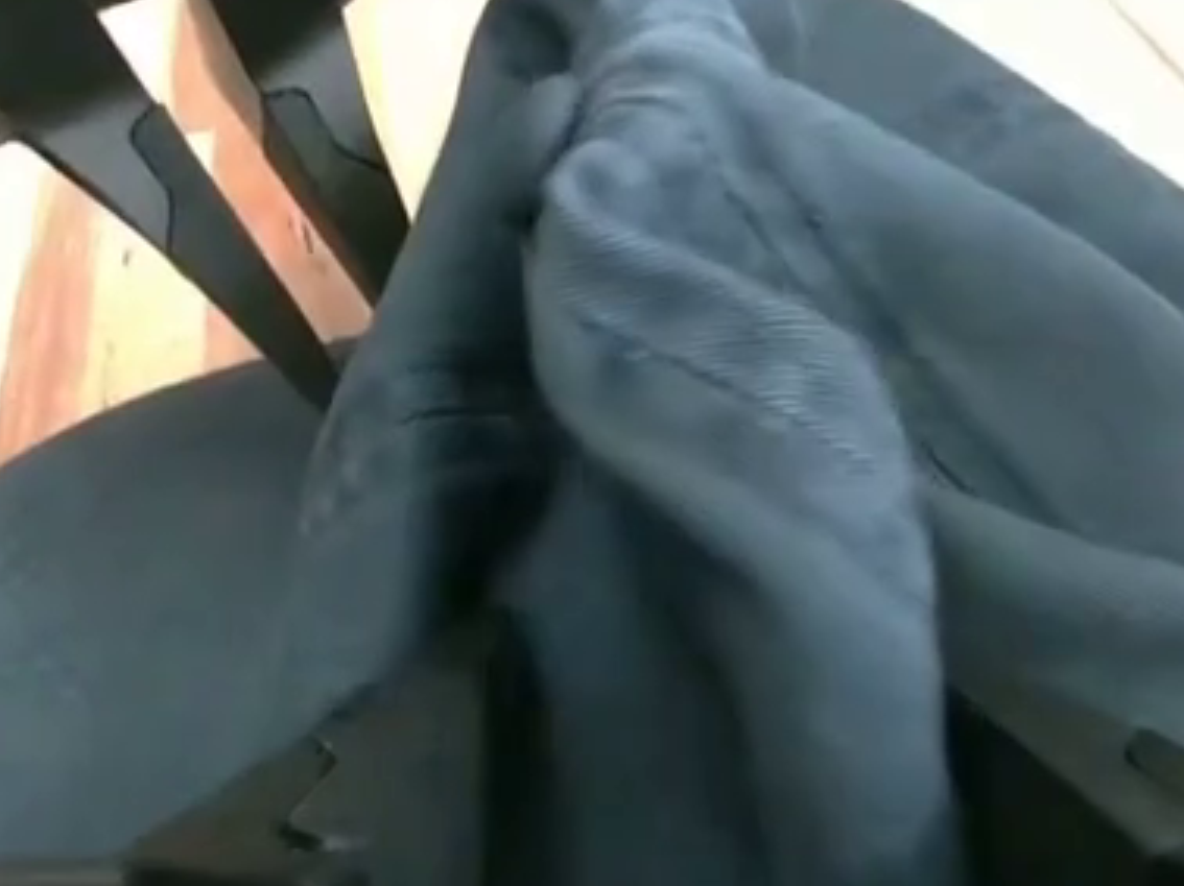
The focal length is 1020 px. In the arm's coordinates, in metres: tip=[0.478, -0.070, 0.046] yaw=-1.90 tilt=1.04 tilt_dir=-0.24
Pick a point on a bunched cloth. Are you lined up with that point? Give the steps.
Bunched cloth: pixel (740, 439)
Where the gripper would land, going straight down: (700, 638)
Offset right in the image ≈ 0.005 m
Offset up in the image ≈ 0.004 m
Image right, in the arm's axes = (cos(yaw), sin(yaw)) = (cos(-1.90), sin(-1.90)) = (-0.323, -0.946)
Image up, in the arm's axes = (-sin(yaw), cos(yaw)) = (0.946, -0.323)
Move = offset right · image right + offset up · image up = 0.005 · (-0.323, -0.946) + 0.004 · (0.946, -0.323) = (0.002, -0.006) m
Goal = tip + move = (0.478, -0.070) + (0.002, -0.006) = (0.480, -0.076) m
Distance to move = √(0.002² + (-0.006)²) = 0.006 m
Lined up (within 0.02 m)? 0.006 < 0.02, so yes
